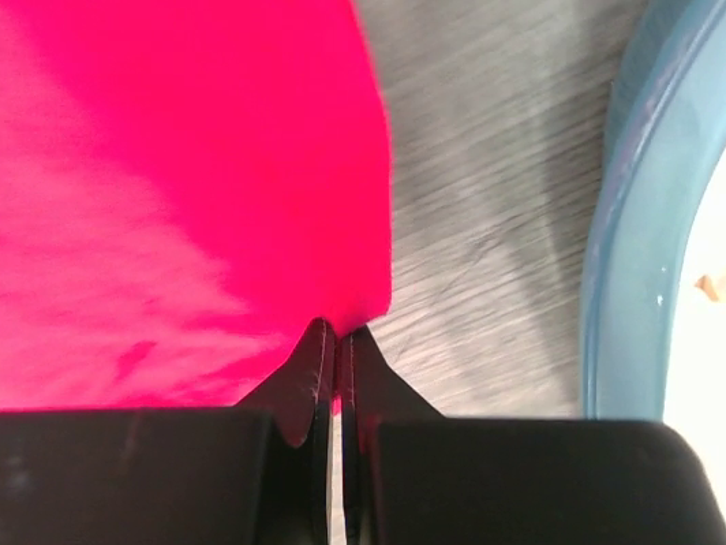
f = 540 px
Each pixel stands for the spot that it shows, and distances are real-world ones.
**Question:** Report the point-to-point distance between pixel column 48, row 243 and pixel column 343, row 212. Tell me briefly.
**Answer:** Around 8.8 centimetres.

**Question:** How far from the camera would you say pixel column 48, row 243 is? Tell me briefly.
**Answer:** That's 15.5 centimetres.

**Question:** Is pixel column 180, row 86 out past 25 centimetres from the camera? Answer yes or no.
**Answer:** no

**Question:** What's the distance to pixel column 343, row 212 from the camera position? Tell me briefly.
**Answer:** 15.1 centimetres from the camera.

**Question:** Can you tell how far pixel column 314, row 394 is from the camera? Tell me briefly.
**Answer:** It's about 9.1 centimetres away.

**Question:** What depth would a depth sensor at the camera report for pixel column 108, row 167? Tell me briefly.
**Answer:** Depth: 14.3 centimetres.

**Question:** What's the depth of pixel column 606, row 140 in this frame? Tell me briefly.
**Answer:** That's 13.6 centimetres.

